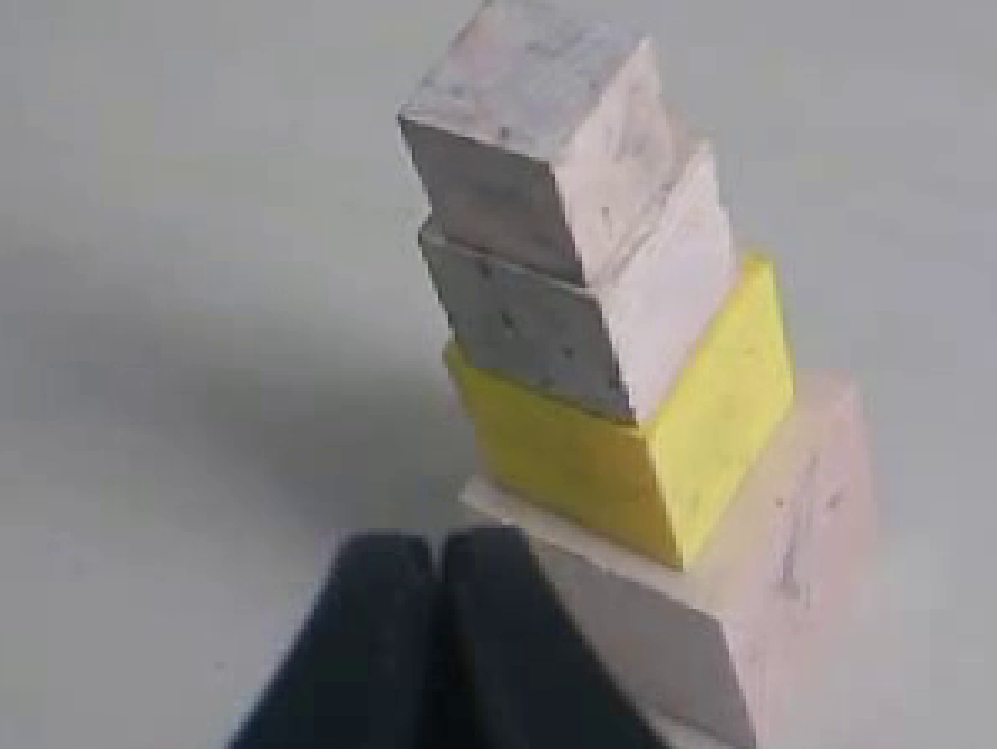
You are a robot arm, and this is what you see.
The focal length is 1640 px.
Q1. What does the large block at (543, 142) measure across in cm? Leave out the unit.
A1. 5.6

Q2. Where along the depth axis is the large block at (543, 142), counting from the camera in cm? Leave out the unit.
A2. 31.7

